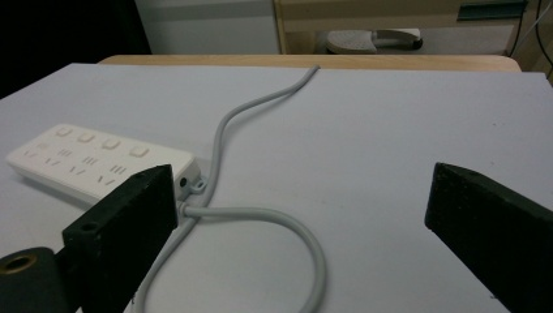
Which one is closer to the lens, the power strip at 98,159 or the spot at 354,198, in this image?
the spot at 354,198

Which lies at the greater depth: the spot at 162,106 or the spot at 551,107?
the spot at 162,106

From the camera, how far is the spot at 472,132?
about 25.8cm

